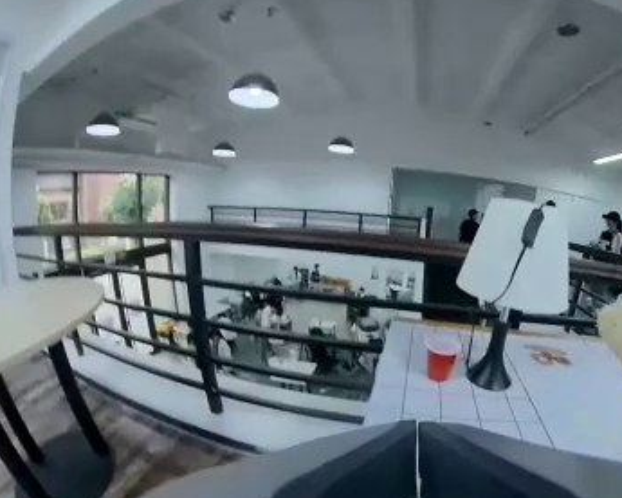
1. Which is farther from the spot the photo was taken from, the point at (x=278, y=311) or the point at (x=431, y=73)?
The point at (x=278, y=311).
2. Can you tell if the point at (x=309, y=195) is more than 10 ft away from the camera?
Yes.
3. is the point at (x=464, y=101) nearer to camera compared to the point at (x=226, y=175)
Yes.
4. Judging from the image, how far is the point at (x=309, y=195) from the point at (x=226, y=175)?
8.1 ft.
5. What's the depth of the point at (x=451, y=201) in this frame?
19.2 ft.
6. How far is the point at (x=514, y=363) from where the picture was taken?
1.6 ft.
